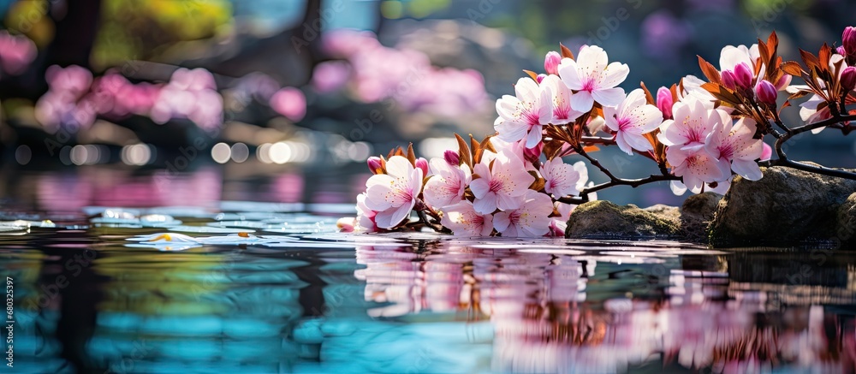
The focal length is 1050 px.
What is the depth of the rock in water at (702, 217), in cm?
404.3
